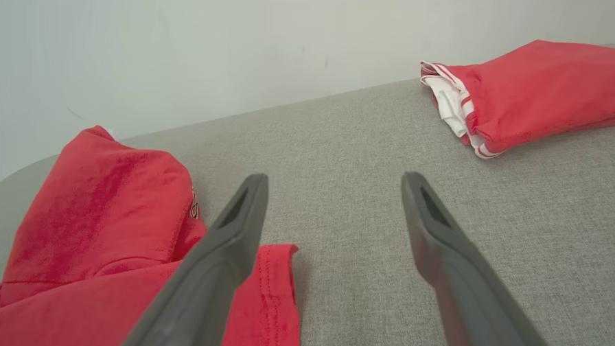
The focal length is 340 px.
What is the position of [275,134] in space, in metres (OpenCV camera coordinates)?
(-0.034, -0.042, 0.372)

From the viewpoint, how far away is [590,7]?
429 mm

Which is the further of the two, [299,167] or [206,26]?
[206,26]

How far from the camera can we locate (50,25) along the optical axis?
24.27 inches

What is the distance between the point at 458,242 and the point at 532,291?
0.424 ft

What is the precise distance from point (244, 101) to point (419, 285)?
0.52m

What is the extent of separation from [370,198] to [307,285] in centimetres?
7.8

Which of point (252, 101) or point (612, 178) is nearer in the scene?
point (612, 178)

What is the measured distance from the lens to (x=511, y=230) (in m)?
0.20

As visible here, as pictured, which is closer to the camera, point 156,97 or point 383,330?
point 383,330

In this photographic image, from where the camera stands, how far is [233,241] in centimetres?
8.2

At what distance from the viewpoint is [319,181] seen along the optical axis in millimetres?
283

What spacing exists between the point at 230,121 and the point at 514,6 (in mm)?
446

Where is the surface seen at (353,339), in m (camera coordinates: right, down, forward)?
(0.024, 0.086, 0.180)

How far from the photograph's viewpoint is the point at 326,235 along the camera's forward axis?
23.7cm

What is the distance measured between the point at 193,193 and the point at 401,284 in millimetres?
195

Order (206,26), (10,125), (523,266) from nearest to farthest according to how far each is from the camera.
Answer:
(523,266), (206,26), (10,125)

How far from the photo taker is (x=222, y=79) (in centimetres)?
61.7

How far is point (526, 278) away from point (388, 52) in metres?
0.44

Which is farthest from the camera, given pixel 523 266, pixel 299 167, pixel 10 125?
pixel 10 125

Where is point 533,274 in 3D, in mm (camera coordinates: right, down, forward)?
(121, 55, 171)

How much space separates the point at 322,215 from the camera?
9.92 inches

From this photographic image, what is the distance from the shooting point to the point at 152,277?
211 mm
